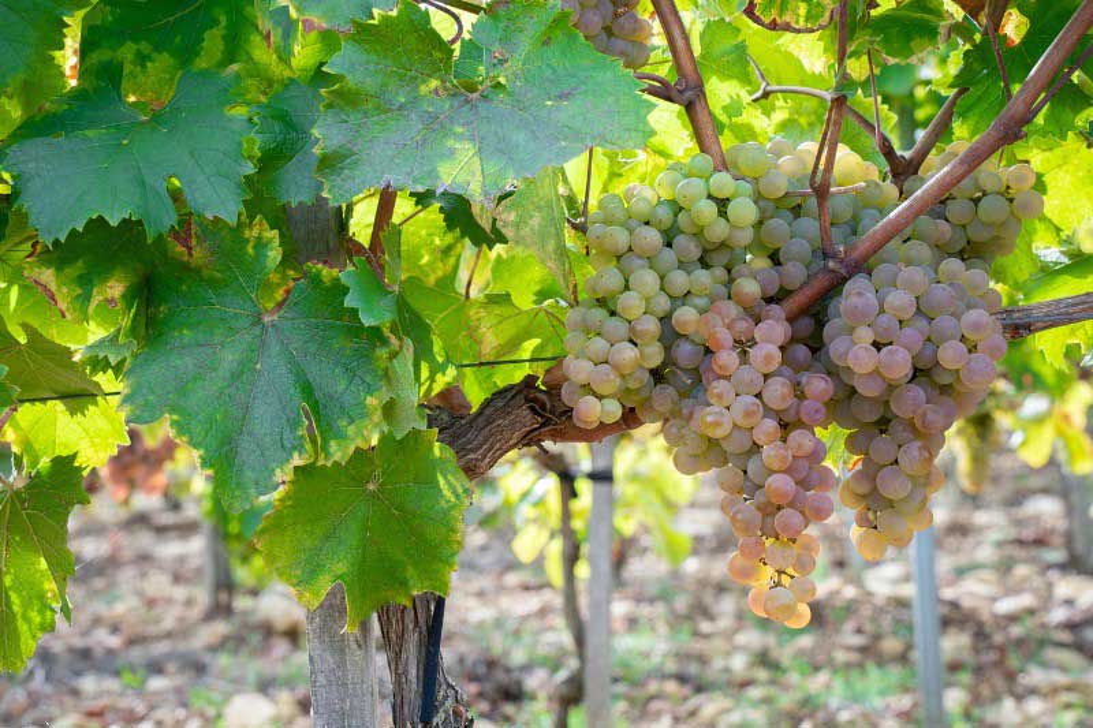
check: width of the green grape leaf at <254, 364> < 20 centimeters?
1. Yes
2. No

1. Yes

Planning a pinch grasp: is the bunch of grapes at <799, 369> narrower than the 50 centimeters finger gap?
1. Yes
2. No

1. Yes

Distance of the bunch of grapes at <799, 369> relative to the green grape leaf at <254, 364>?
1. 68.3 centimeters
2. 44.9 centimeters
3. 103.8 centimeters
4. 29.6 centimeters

4. 29.6 centimeters

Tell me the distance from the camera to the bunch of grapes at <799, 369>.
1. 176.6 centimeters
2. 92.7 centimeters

2. 92.7 centimeters

